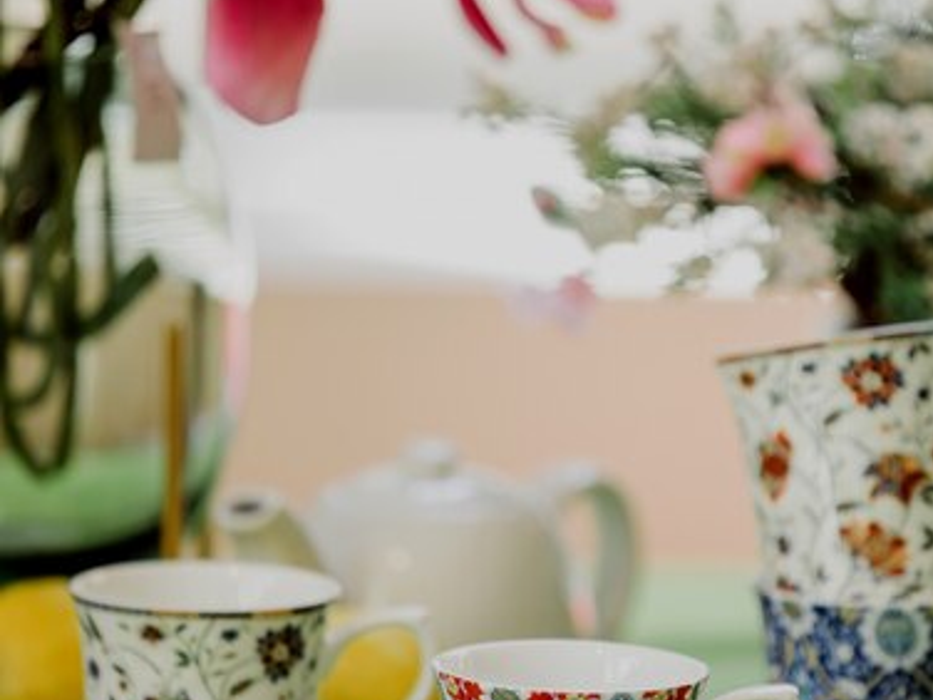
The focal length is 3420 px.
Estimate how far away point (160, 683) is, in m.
1.165
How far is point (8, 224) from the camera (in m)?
1.368
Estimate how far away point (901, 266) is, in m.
1.547
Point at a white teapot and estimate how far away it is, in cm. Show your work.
Pixel: (457, 544)
Endpoints: (214, 515), (631, 564)
Size in pixels = sqrt((631 - 214)**2 + (564 - 515)**2) = 420 px
Actual size ~ 18.1 cm
Depth = focal length * actual size / size in pixels = 3420 * 18.1 / 420 = 147.4 cm
